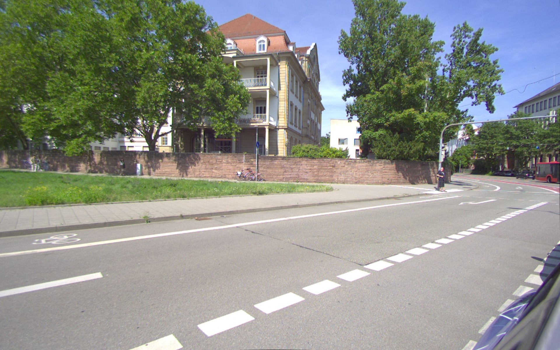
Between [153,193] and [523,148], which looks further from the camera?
[523,148]

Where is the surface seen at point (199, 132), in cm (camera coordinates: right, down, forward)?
(-1009, -499, 3824)

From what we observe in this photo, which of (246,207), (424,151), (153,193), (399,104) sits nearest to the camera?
(246,207)

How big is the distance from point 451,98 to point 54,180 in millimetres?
34376

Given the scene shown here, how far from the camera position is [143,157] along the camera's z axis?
28.3 m

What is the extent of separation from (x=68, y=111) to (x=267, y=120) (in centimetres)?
1975

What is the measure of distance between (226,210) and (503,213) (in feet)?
33.1

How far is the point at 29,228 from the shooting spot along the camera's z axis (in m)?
6.51

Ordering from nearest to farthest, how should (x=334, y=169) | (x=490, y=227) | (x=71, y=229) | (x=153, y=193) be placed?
(x=71, y=229), (x=490, y=227), (x=153, y=193), (x=334, y=169)

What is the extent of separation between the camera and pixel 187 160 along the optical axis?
2688 cm

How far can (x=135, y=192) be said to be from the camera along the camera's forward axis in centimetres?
1273

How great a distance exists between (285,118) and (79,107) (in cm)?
2233

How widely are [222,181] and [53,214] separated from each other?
1465cm

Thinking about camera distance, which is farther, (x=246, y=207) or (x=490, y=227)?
(x=246, y=207)

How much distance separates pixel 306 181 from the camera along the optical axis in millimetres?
21901

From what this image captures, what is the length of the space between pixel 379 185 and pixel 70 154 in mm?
29186

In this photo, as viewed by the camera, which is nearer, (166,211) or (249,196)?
(166,211)

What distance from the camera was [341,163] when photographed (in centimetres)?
2604

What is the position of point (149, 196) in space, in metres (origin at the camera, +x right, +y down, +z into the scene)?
(-4.94, 0.93, 11.27)

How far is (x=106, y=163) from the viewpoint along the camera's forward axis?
97.8 feet

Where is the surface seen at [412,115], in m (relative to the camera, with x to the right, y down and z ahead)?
(12.12, -4.77, 25.73)

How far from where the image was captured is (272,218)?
8963 mm

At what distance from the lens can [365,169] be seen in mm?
26629
